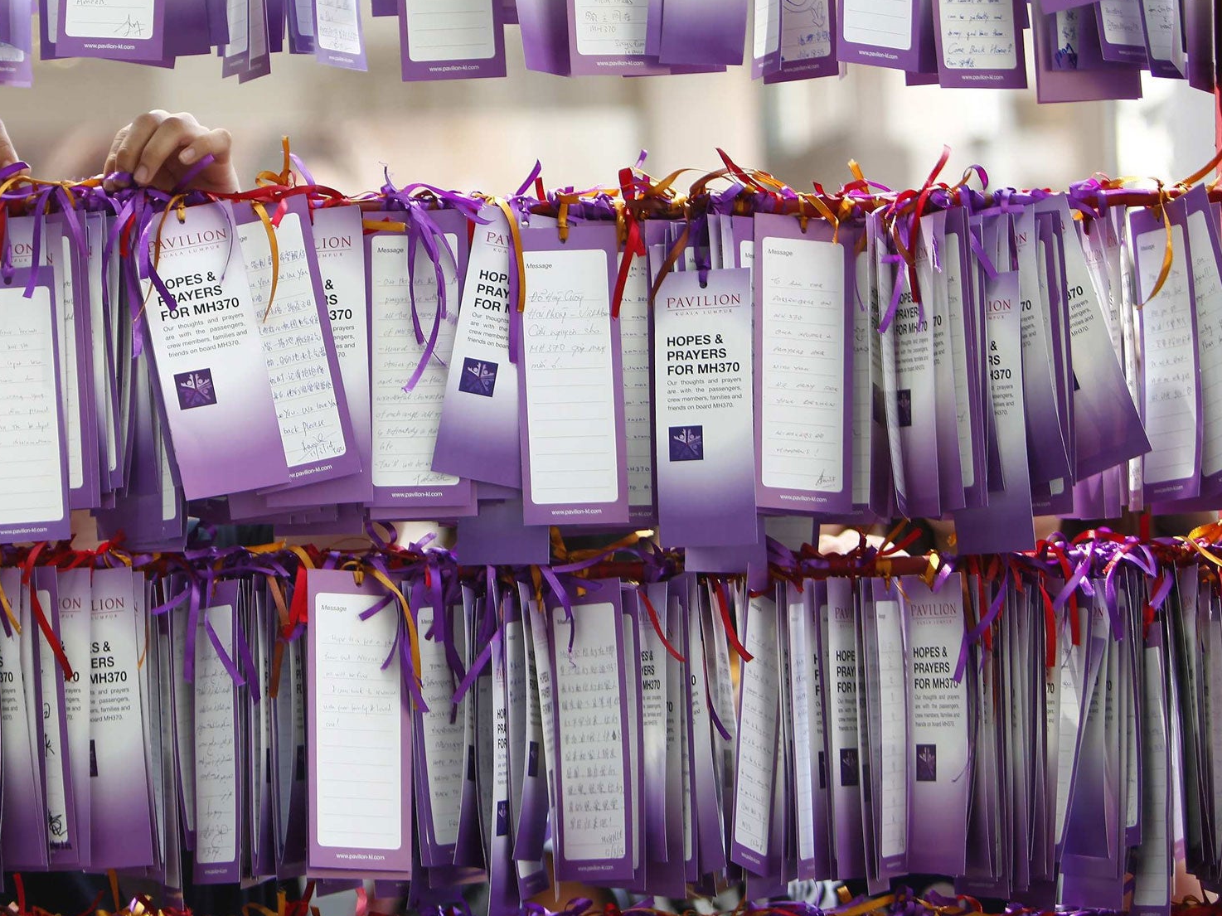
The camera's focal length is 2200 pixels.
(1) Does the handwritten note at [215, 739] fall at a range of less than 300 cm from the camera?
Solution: yes
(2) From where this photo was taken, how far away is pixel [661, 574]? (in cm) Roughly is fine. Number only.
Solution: 145
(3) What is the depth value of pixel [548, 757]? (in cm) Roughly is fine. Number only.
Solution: 140
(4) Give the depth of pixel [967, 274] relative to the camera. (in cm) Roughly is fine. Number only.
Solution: 142
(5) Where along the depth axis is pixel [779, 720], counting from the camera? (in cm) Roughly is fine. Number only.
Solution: 143
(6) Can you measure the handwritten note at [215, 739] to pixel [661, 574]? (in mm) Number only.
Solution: 311
